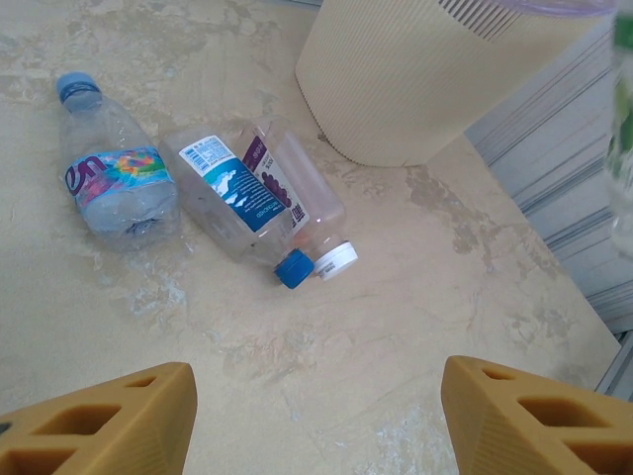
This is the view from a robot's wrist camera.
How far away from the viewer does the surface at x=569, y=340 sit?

Around 0.52 meters.

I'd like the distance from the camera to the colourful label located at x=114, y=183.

Around 0.27 meters.

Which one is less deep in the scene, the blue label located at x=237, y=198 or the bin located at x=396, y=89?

The blue label.

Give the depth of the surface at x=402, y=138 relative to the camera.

Around 0.47 meters.

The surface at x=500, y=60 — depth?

Around 0.38 meters.

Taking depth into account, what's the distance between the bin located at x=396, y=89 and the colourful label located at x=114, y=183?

Around 0.29 meters.

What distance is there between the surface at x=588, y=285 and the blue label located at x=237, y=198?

Around 0.64 meters.

